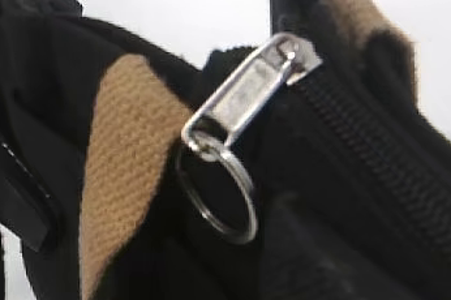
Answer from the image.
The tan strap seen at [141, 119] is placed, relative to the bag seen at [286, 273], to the left in this shot.
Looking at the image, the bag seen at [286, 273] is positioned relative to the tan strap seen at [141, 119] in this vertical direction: down.
